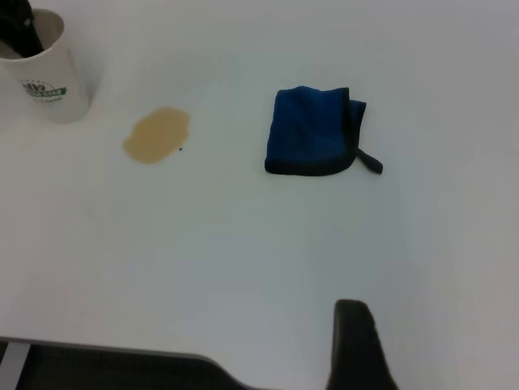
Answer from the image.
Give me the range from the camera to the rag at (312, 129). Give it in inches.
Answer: Somewhere near 23.3 in.
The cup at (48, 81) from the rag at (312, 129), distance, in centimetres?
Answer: Approximately 31.4 cm.
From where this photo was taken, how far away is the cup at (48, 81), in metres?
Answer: It's about 0.578 m away.
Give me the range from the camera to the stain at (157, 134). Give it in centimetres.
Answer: It's about 62.2 cm away.
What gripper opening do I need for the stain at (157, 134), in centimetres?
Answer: Maybe 9.2 cm.
